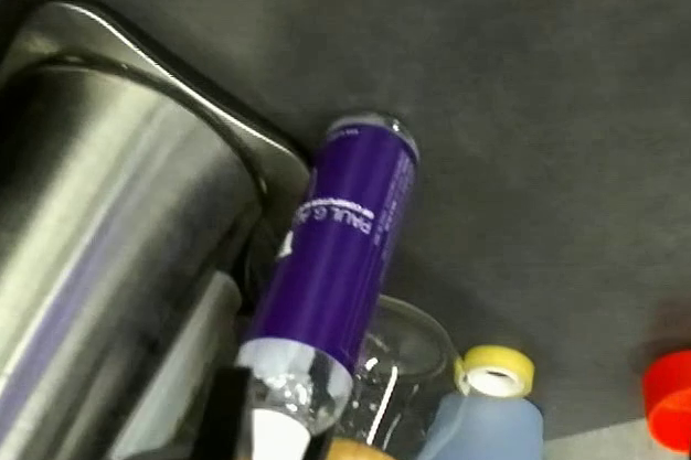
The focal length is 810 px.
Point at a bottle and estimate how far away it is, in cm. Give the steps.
Location: (299, 352)
Endpoints: (266, 292), (368, 322)
Size in pixels = √((368 − 266)² + (322 − 292)²) = 106 px
Physical size ≈ 4.3 cm
Depth = focal length × physical size ÷ size in pixels = 810 × 4.3 ÷ 106 = 32.9 cm
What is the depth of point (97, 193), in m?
0.361
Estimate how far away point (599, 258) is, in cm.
41.9
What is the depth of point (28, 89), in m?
0.392
